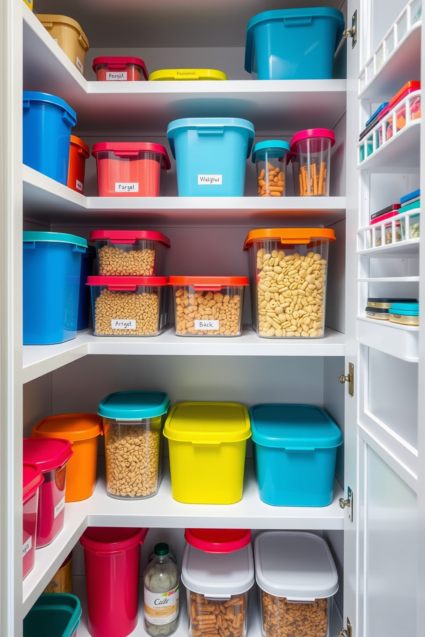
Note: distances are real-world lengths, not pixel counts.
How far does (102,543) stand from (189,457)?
0.38 m

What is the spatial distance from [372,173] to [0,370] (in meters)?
0.85

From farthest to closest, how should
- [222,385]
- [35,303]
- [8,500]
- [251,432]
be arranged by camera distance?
[222,385], [251,432], [35,303], [8,500]

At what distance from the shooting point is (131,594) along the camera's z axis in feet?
4.10

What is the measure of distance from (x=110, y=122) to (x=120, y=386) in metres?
0.90

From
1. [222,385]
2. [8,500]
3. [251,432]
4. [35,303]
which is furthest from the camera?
[222,385]

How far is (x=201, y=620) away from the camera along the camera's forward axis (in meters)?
1.18

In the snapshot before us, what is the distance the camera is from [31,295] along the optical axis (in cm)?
99

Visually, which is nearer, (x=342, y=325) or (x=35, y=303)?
(x=35, y=303)

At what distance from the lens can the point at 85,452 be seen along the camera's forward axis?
1198mm

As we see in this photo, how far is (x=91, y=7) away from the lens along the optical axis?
124 centimetres

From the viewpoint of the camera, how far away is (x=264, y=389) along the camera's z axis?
4.90 feet

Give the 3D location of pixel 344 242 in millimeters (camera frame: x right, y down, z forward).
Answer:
(385, -222, 1208)

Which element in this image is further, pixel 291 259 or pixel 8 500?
pixel 291 259

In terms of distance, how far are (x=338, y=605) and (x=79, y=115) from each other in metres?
1.75

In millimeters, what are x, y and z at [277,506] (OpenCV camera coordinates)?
(183, 528, 1159)

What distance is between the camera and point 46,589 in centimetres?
128

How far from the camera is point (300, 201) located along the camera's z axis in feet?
3.64

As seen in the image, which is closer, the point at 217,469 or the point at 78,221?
the point at 217,469

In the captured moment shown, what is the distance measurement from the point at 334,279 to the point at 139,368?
743 mm

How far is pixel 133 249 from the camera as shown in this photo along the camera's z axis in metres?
1.20

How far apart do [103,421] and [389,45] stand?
119 cm

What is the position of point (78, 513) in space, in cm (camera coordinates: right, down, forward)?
(-36, 52, 111)
